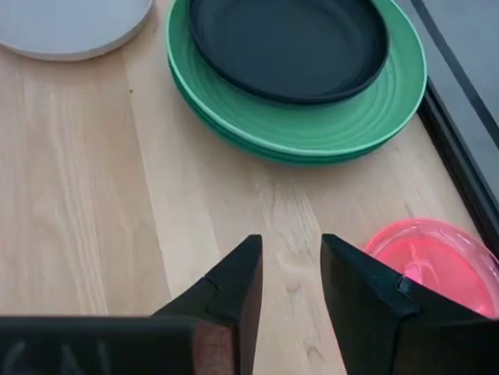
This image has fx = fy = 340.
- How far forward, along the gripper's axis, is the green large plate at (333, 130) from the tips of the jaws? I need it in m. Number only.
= 0.197
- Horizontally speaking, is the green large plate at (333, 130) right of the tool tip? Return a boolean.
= True
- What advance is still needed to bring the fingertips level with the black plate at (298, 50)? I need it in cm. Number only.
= 26.1
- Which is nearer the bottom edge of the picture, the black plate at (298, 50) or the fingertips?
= The fingertips
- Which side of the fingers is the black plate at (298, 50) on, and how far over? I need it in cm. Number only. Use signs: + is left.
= -3.0
